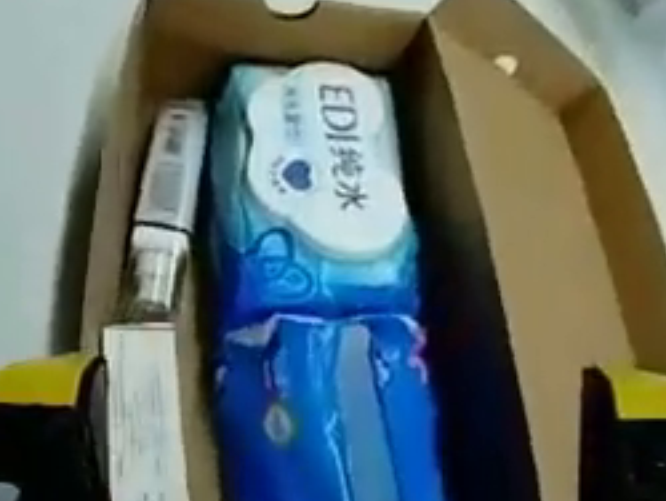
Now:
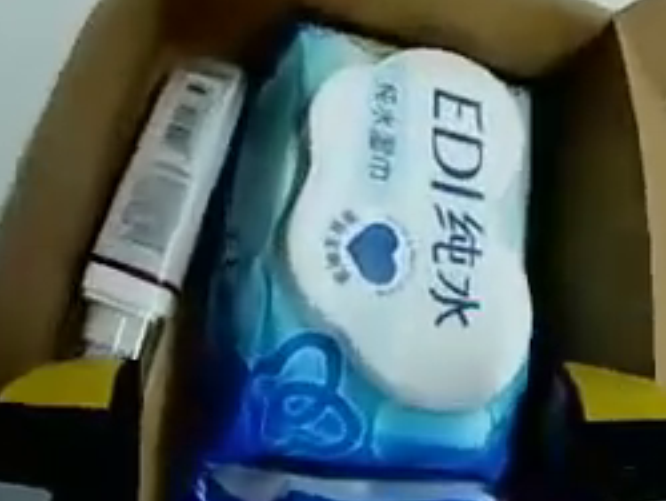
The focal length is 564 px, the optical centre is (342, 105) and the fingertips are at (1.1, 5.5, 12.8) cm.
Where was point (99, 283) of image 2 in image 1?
[142, 237]
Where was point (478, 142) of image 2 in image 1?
[351, 109]
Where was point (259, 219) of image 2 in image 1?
[229, 173]
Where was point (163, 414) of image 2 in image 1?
[193, 317]
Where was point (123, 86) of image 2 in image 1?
[136, 119]
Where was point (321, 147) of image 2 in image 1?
[257, 128]
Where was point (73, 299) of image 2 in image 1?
[127, 251]
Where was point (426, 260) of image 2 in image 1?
[329, 175]
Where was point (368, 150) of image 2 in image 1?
[285, 124]
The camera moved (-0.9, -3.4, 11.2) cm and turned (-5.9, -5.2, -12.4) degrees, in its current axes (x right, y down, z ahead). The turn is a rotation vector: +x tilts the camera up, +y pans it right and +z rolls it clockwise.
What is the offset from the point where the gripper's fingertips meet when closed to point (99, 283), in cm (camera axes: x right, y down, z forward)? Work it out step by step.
Same point in image 1: (142, 237)
Lens distortion: large, but it has little effect on this depth
Without the rotation = (142, 237) rotated by (5.9, 5.2, 12.4) degrees = (184, 136)
Disparity in y = 136 - 283 = -147 px
Pixels from centre = 136 - 105 = 31 px
Depth = (focal length * move down - pixels from centre * move ahead) / disparity = (564 * (-3.4) - 31 * 11.2) / (-147) = (-1917.6 - 347.2) / (-147) = -2264.8 / (-147) = 15.4 cm
Right of the camera ~ -7.4 cm
Down from the camera ~ 5.4 cm
From the fingertips = (right, down, depth) - fingertips = (-7.4, 5.4, 15.4) - (1.1, 5.5, 12.8) = (-8.5, -0.1, 2.6) cm
Between the fingers? no
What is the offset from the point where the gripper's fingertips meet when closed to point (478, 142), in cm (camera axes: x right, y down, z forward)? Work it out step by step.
Same point in image 1: (351, 109)
Lens distortion: small
Without the rotation = (351, 109) rotated by (5.9, 5.2, 12.4) degrees = (407, 58)
Disparity in y = 58 - 142 = -84 px
Pixels from centre = 58 - 105 = -47 px
Depth = (focal length * move down - pixels from centre * move ahead) / disparity = (564 * (-3.4) - (-47) * 11.2) / (-84) = (-1917.6 - (-526.4)) / (-84) = -1391.2 / (-84) = 16.6 cm
Right of the camera = (x - centre x) * depth / focal length = (478 - 342) * 16.6 / 564 = 4.0 cm
Down from the camera = (y - centre y) * depth / focal length = (142 - 105) * 16.6 / 564 = 1.1 cm
From the fingertips = (right, down, depth) - fingertips = (4.0, 1.1, 16.6) - (1.1, 5.5, 12.8) = (2.9, -4.4, 3.8) cm
Between the fingers? no
